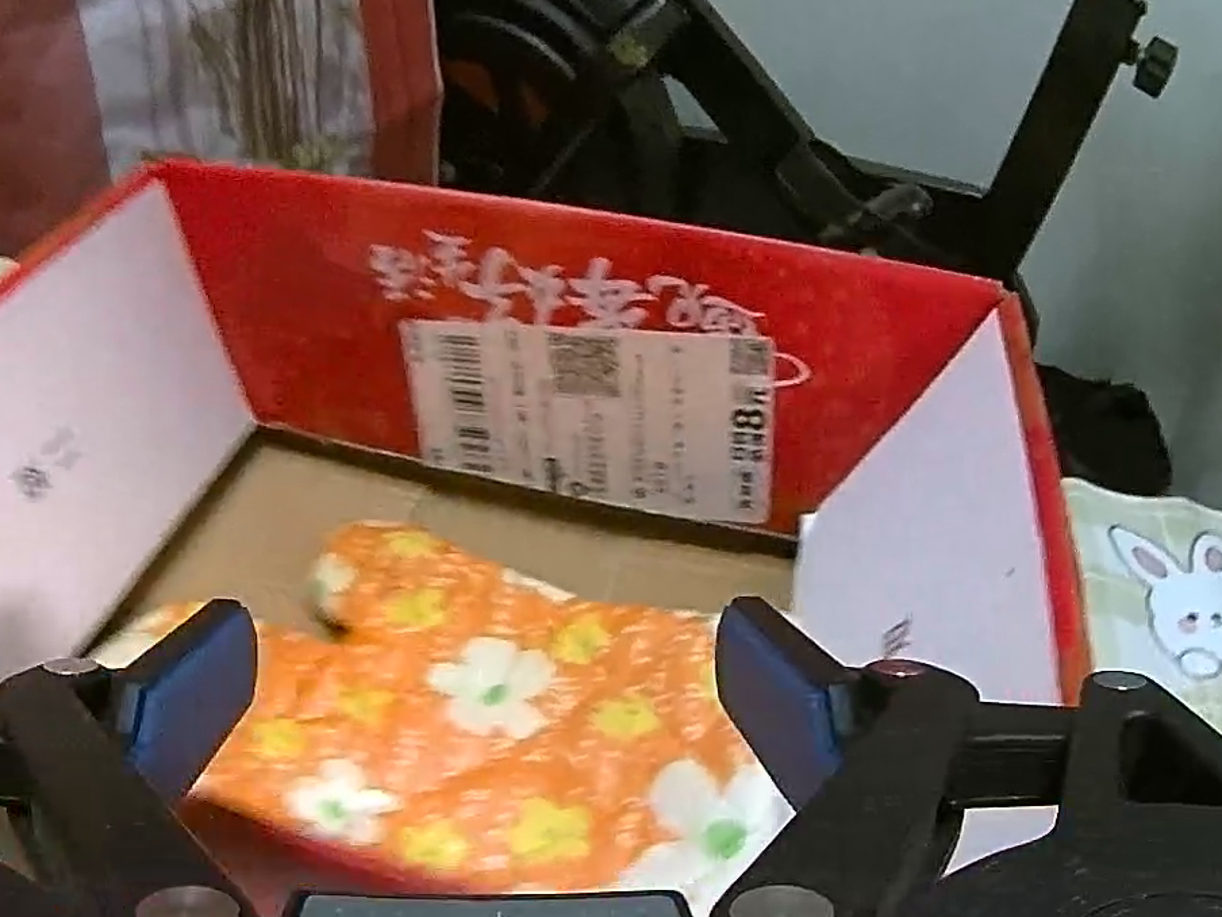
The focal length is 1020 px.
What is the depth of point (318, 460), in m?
0.408
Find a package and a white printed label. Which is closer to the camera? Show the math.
Package: at (237, 364), depth ~ 40.0 cm
White printed label: at (642, 418), depth ~ 34.9 cm
Compare the depths: 34.9 < 40.0
Closer: white printed label
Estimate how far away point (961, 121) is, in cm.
107.6
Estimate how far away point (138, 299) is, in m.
0.352
